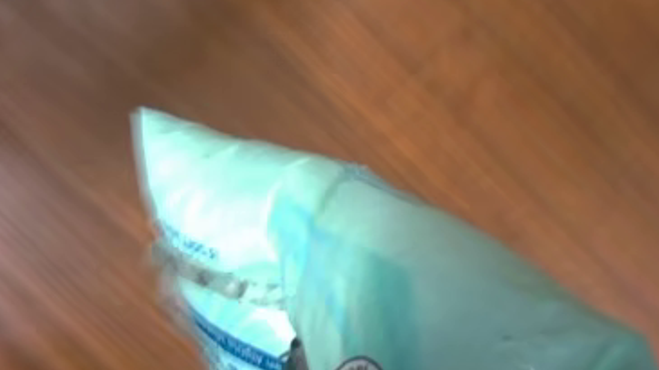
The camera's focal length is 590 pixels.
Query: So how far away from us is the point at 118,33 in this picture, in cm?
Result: 36.9 centimetres.
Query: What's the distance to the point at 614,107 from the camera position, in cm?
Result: 40.1 centimetres.
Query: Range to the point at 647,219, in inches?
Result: 16.3 inches.
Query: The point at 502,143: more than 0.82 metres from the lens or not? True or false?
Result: False.
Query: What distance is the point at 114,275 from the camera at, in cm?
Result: 38.5 centimetres.
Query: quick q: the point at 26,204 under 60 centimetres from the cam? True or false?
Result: True.
